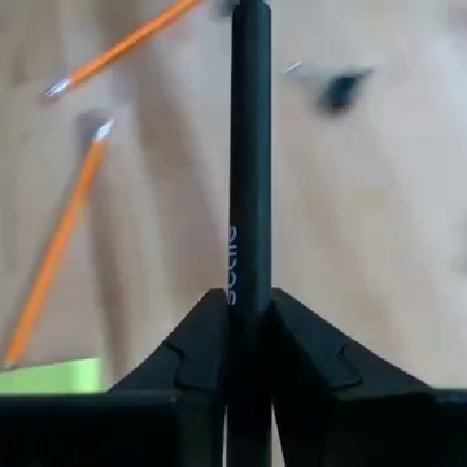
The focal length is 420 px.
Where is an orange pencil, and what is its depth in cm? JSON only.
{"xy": [52, 257], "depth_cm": 27.9}
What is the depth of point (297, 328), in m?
0.080
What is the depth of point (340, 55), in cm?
33.8
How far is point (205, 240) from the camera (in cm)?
28.4
